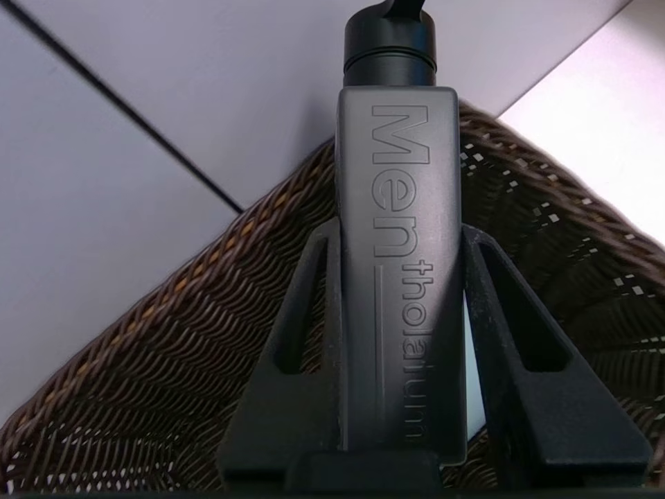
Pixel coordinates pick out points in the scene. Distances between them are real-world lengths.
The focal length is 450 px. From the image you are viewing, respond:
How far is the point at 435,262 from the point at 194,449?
240 mm

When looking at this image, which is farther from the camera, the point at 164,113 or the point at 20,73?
the point at 164,113

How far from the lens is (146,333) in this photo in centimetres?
22.5

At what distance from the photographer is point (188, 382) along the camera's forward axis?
10.49 inches

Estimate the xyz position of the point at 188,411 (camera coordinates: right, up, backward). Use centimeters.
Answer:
(-8.9, -10.1, -28.4)

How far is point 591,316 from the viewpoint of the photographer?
21.2cm

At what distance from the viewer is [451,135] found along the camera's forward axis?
125mm

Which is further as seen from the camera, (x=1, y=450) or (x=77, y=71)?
(x=1, y=450)

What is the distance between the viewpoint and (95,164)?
0.162 meters

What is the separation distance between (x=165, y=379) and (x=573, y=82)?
34.6cm

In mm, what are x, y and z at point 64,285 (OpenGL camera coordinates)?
(-111, -15, -192)

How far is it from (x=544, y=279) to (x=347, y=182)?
0.152 m

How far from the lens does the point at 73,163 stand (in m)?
0.158

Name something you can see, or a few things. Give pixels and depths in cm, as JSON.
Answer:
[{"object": "bottle", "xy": [397, 264], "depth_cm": 12.4}, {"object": "basket", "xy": [129, 361], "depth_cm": 23.1}]

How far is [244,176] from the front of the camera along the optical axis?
211 mm

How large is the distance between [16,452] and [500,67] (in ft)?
1.124

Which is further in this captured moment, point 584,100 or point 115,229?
point 584,100

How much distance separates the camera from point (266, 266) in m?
0.243
